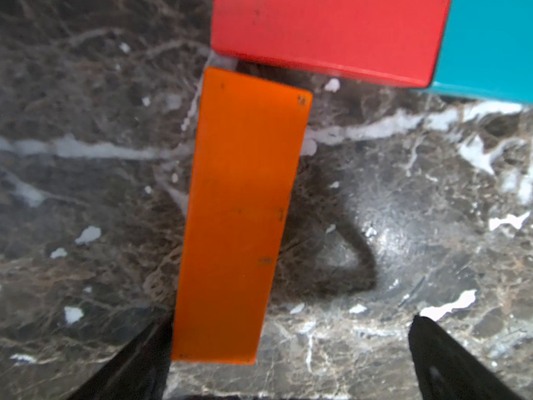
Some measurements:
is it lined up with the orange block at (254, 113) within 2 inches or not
no
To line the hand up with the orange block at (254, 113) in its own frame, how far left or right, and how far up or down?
left by 0.4 inches / up by 2.8 inches
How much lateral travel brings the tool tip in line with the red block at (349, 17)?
right by 0.6 inches
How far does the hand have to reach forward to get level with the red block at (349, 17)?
approximately 0.5 inches
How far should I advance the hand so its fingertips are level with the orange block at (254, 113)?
approximately 0.3 inches
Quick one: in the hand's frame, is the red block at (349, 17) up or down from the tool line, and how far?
up by 3.7 inches
